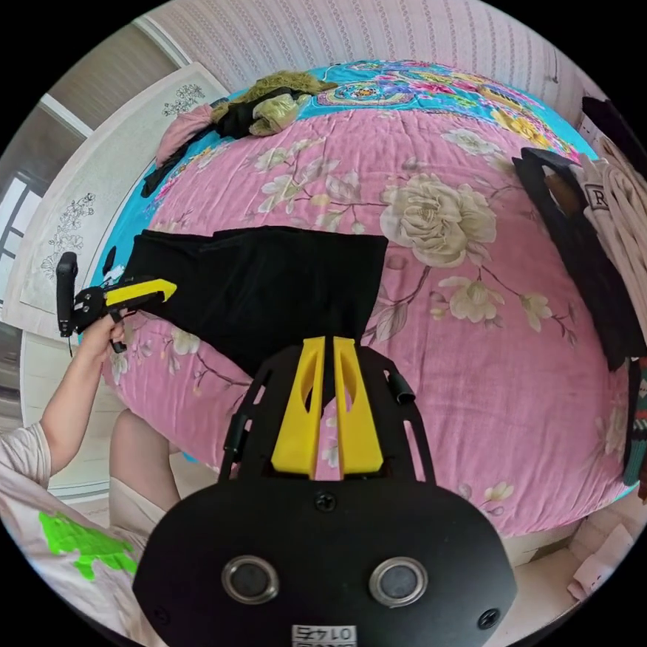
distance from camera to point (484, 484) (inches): 5.8
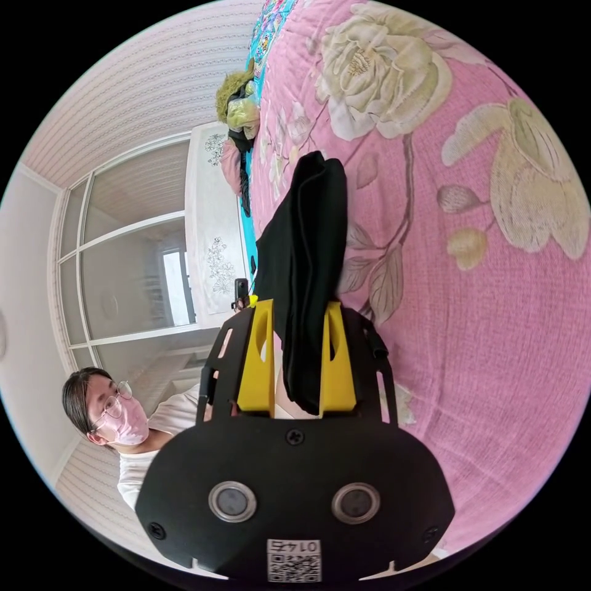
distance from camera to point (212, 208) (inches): 45.1
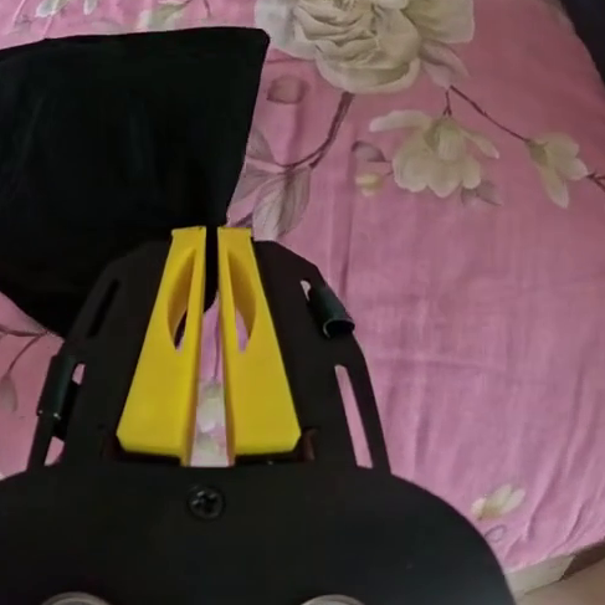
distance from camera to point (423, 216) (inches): 8.2
